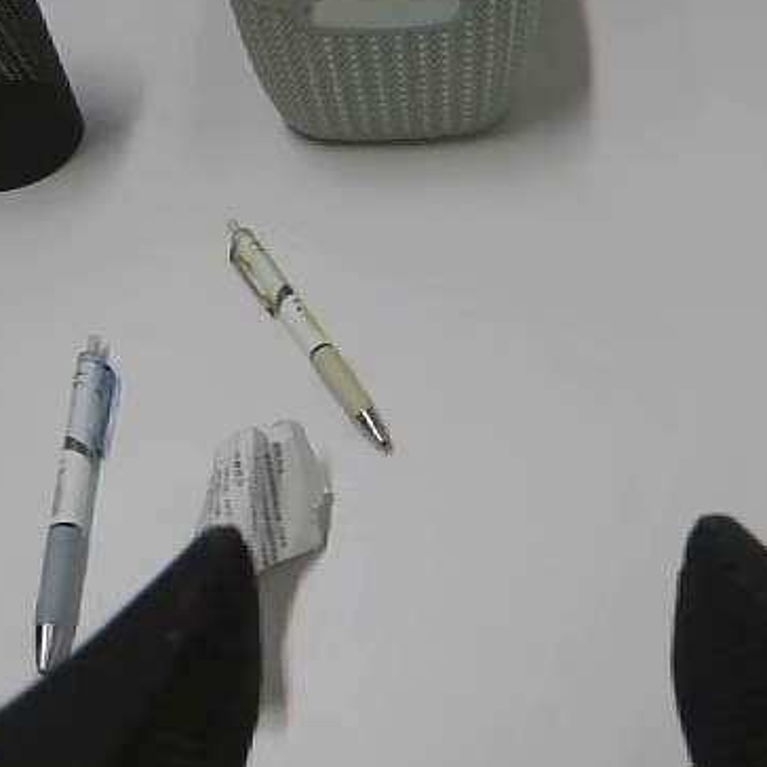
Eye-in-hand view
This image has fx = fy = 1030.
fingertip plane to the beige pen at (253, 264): 34 cm
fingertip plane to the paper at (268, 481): 22 cm
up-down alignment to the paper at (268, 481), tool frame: down 11 cm
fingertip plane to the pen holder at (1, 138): 39 cm
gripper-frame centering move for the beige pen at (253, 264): left 9 cm; down 7 cm
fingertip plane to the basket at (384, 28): 37 cm
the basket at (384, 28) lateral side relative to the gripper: left
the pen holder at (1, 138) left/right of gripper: left
